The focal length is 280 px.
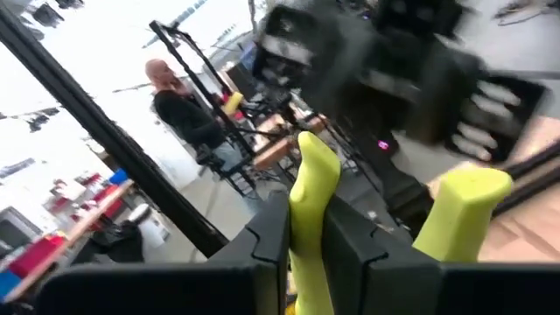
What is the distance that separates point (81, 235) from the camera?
134.39 inches

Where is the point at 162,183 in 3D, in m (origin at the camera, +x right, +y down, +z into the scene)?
(-0.209, 0.049, 0.507)

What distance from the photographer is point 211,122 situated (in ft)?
6.588

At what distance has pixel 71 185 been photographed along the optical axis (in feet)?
14.297

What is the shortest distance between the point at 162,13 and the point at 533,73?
13.735 ft

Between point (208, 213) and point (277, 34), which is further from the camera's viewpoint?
point (208, 213)

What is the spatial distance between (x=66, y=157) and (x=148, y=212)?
1776mm

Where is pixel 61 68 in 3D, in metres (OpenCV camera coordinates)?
(-0.345, -0.138, 0.447)

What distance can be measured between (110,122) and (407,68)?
1.545 feet

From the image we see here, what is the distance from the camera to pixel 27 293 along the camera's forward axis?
269.4 centimetres

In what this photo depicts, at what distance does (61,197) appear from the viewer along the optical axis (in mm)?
4109

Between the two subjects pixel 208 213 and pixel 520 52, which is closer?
pixel 520 52

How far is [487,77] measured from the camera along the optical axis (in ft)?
0.585

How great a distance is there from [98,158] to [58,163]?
1.971ft

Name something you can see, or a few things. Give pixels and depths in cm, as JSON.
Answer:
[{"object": "pliers", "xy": [308, 236], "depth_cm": 9.5}]

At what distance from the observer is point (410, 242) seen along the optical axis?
587mm

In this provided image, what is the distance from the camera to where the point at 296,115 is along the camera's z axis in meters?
1.921

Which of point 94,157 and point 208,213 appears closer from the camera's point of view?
point 208,213
